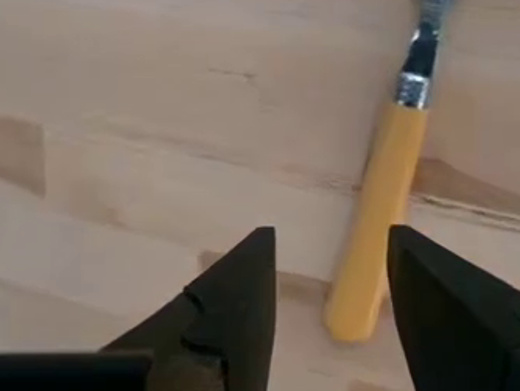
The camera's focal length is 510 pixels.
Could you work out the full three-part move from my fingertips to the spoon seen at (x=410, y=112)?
Right: 1 inch, up: 0 inches, forward: 3 inches.
